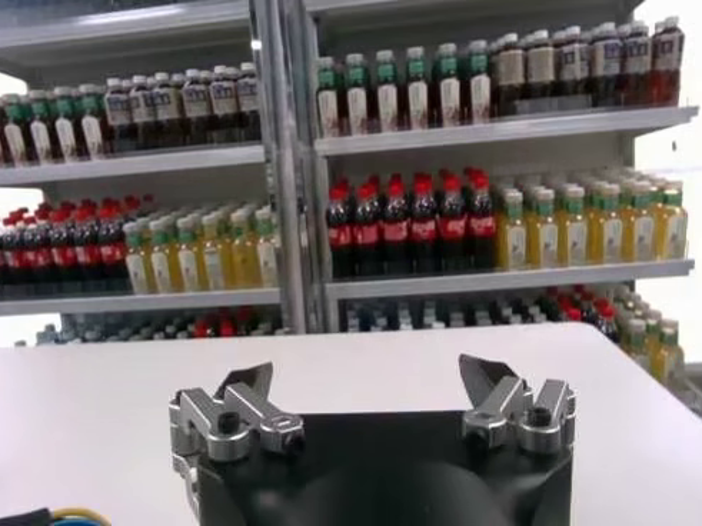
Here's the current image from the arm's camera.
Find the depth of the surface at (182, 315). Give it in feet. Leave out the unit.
4.9
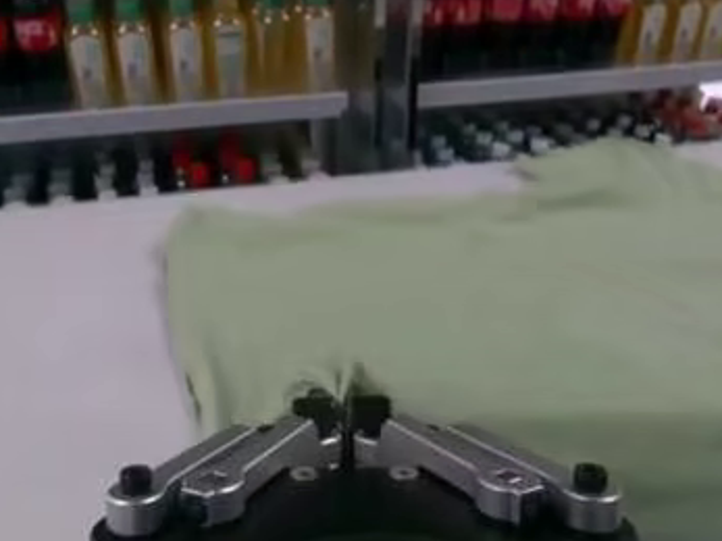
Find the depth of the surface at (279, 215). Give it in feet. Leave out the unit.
1.8
